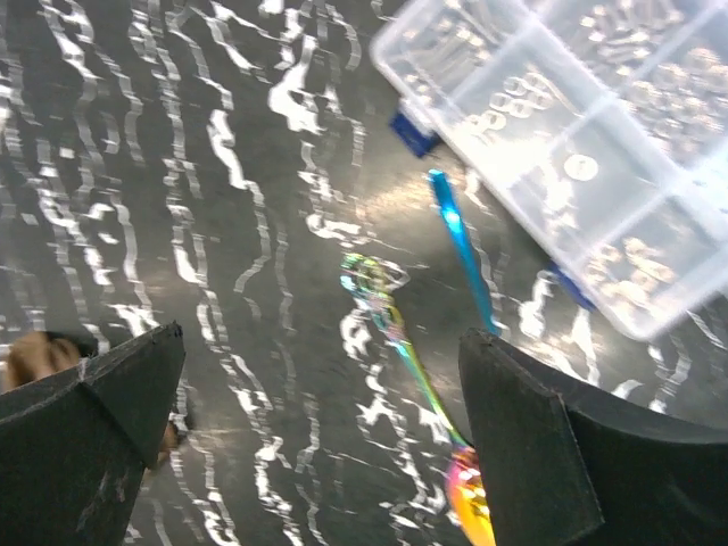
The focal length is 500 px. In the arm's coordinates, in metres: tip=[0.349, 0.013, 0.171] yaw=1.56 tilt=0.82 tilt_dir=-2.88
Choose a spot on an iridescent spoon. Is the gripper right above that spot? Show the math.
Iridescent spoon: pixel (364, 273)
Where the gripper would land: (398, 283)
Gap right in the image ≈ -0.021 m
Gap up in the image ≈ 0.005 m
Image right, in the arm's axes = (cos(yaw), sin(yaw)) = (cos(1.56), sin(1.56)) = (0.011, 1.000)
Image up, in the arm's axes = (-sin(yaw), cos(yaw)) = (-1.000, 0.011)
Move = gap right × image right + gap up × image up = -0.021 × (0.011, 1.000) + 0.005 × (-1.000, 0.011) = (-0.005, -0.021) m
Target = tip + move = (0.349, 0.013) + (-0.005, -0.021) = (0.344, -0.008) m
Length of the move = √((-0.005)² + (-0.021)²) = 0.022 m
Lined up (within 0.02 m)? 0.022 ≥ 0.02, so no
